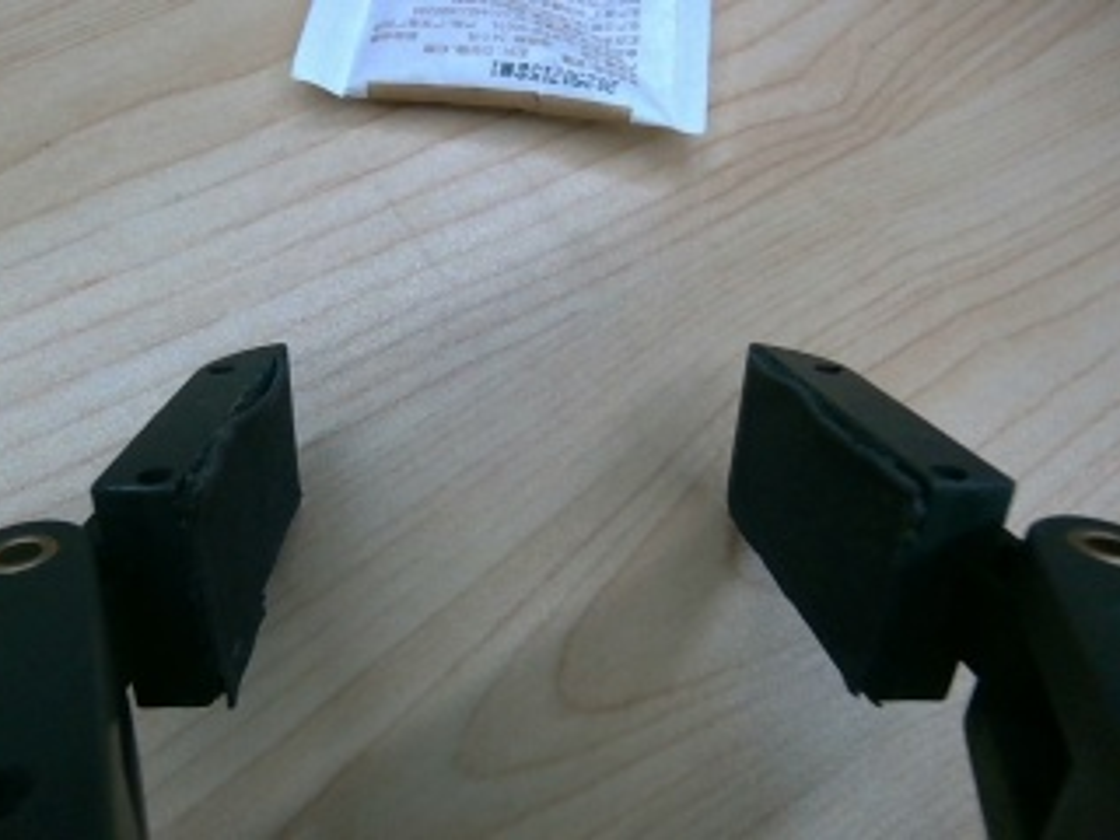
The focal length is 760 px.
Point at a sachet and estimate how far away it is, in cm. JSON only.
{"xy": [512, 61], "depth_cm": 12.4}
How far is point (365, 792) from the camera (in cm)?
9.4
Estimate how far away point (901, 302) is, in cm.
12.1
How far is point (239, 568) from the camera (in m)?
0.076
